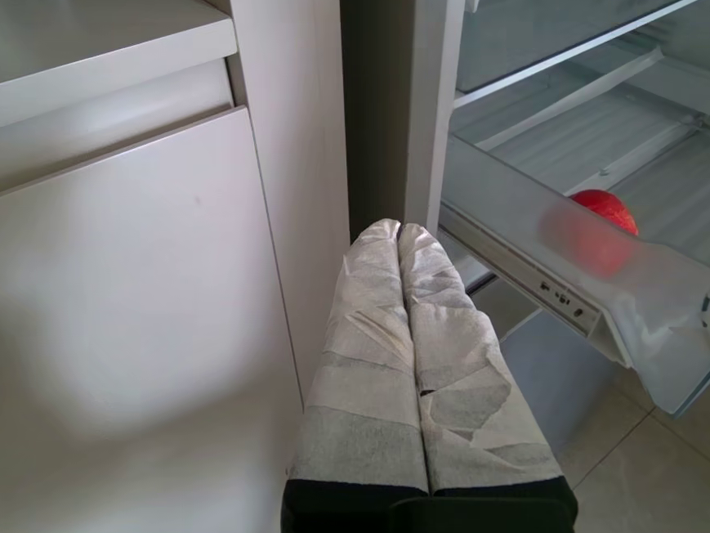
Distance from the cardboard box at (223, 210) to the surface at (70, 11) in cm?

I can't find the cardboard box in this picture.

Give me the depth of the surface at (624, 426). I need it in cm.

128.7 centimeters

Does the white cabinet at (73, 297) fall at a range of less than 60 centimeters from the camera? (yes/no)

yes

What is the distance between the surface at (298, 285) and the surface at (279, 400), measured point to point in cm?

14.1 centimeters

